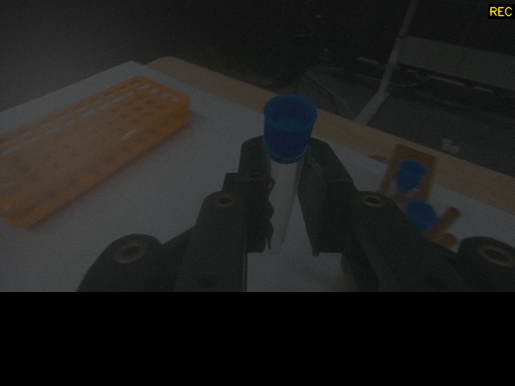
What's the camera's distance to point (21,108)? 0.44 meters
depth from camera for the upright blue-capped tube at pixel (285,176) 0.09 meters
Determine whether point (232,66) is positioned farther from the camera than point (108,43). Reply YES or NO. YES
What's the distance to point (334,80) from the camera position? 1.84 meters
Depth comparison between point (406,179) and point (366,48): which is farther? Point (366,48)
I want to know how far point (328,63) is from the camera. 2.03 meters
